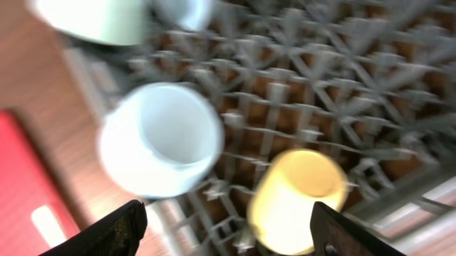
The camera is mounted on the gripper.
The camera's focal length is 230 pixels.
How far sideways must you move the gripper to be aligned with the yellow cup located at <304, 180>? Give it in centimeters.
right by 6
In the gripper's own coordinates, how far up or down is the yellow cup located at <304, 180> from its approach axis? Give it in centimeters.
down by 4
